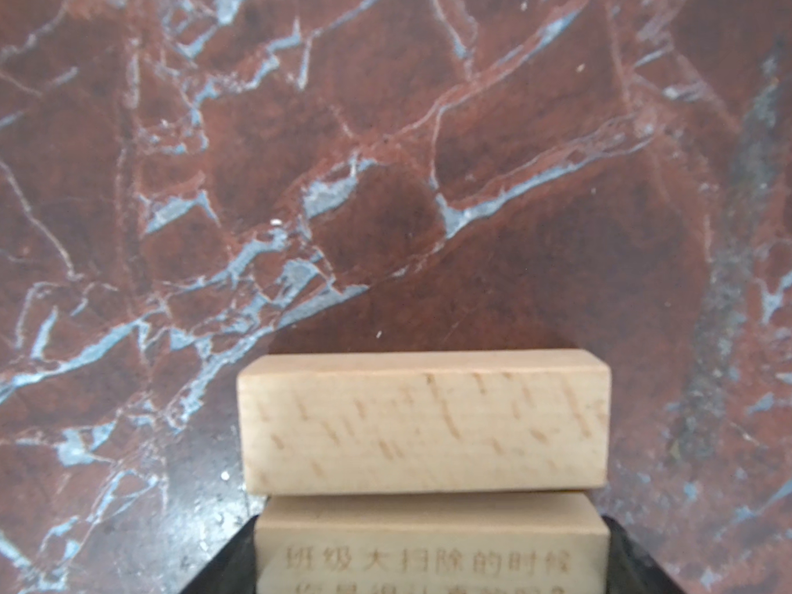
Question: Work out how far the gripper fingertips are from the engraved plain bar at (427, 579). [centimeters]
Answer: approximately 1.7 centimeters

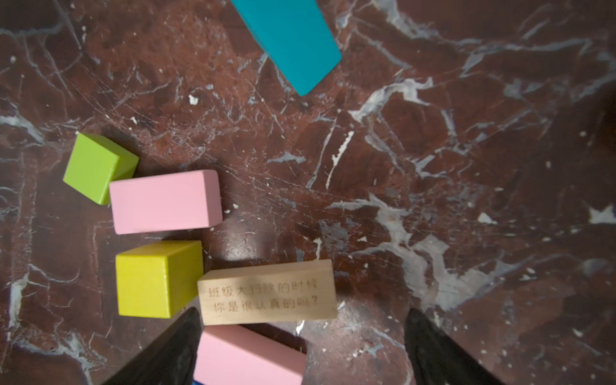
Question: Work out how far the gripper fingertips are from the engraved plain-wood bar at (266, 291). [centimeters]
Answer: approximately 2.8 centimeters

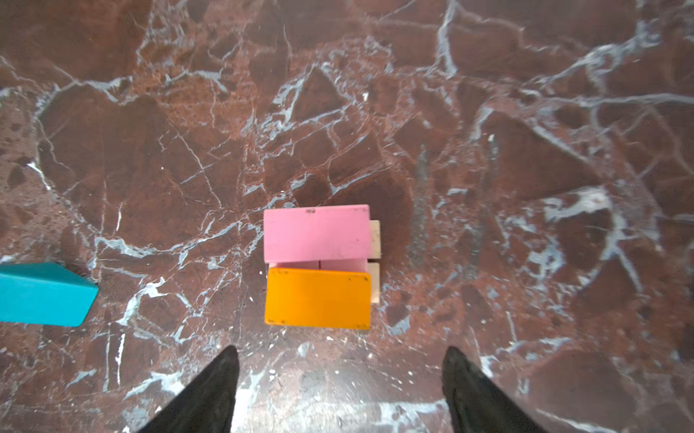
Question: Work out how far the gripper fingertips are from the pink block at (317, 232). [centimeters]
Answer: approximately 6.2 centimeters

